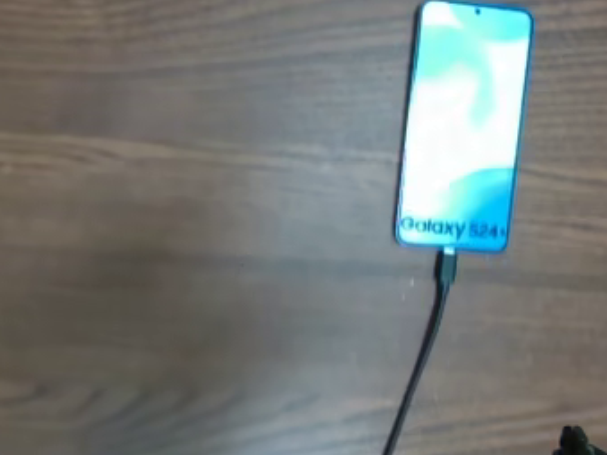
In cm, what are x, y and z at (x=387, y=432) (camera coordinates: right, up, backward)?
(5.7, -14.0, -39.1)

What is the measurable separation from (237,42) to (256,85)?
0.030m

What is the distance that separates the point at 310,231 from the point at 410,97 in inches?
4.23

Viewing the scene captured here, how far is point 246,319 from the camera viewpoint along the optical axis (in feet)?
1.251

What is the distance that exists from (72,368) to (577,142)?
36.8 centimetres

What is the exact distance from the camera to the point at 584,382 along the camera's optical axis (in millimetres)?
404

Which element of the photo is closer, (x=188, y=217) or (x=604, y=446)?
(x=188, y=217)

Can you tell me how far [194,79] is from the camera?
376 mm

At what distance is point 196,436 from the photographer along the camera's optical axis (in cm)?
37.9

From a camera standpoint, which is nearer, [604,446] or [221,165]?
[221,165]

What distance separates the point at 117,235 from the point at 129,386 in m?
0.100

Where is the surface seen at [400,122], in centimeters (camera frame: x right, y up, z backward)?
(6.3, 6.8, -38.9)

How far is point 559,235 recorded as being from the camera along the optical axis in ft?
1.313

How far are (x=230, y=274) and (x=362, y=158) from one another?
0.115 meters

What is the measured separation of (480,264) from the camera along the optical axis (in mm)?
395

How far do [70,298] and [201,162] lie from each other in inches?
4.83

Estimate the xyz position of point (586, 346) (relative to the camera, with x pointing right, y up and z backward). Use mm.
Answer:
(195, -82, -404)

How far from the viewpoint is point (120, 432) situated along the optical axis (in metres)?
0.375

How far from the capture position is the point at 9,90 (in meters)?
0.365

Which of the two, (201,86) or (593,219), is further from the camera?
(593,219)

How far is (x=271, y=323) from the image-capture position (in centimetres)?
38.3
